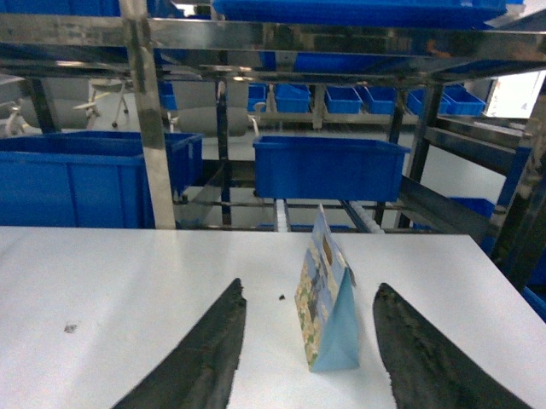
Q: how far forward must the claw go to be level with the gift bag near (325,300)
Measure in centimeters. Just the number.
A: 19.4
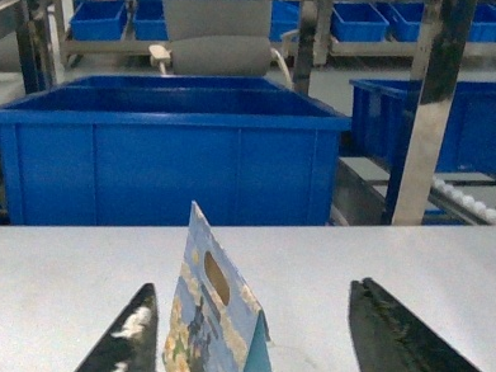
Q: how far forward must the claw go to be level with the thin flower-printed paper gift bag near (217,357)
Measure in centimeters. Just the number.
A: 15.7
